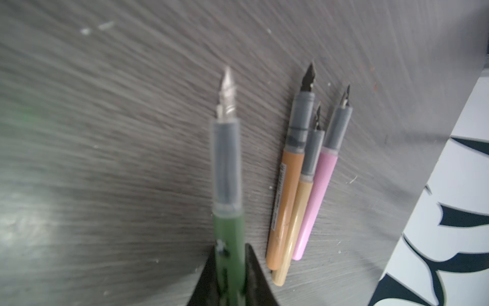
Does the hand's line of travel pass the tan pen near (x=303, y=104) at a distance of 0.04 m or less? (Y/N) N.
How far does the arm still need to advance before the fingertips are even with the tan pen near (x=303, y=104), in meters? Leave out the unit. 0.030
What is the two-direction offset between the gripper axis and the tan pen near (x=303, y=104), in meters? 0.038 to the right, 0.069 up
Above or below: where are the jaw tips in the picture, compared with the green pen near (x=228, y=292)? Above.
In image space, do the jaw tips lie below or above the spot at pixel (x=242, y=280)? Above.
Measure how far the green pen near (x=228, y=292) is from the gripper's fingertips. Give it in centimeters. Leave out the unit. 2.5
